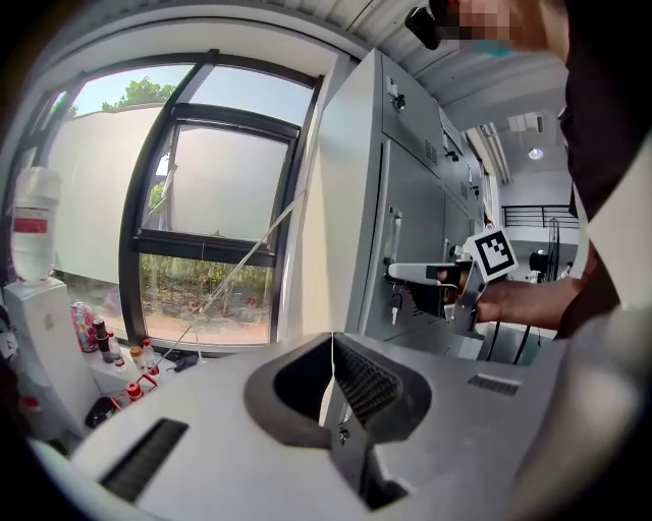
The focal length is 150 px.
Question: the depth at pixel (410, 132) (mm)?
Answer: 313 millimetres

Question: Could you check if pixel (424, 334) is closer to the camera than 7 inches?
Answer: no

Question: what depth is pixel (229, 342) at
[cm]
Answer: 84.6 centimetres

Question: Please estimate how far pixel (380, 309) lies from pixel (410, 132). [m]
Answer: 0.456 metres

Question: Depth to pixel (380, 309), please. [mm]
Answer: 301 millimetres

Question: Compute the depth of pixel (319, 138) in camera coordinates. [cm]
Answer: 58.1 centimetres

